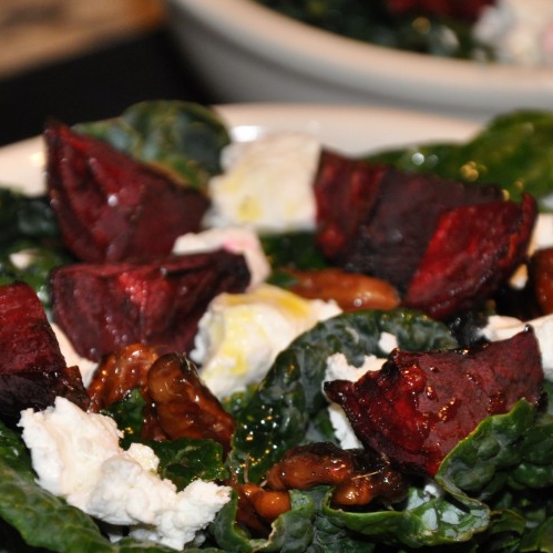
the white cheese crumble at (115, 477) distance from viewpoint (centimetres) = 31.3
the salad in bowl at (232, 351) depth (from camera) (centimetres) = 35.0
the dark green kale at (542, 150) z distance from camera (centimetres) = 41.3
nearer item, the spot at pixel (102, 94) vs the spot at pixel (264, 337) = spot at pixel (264, 337)
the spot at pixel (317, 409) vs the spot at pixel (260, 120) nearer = spot at pixel (317, 409)
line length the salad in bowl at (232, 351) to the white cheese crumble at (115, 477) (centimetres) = 4.4
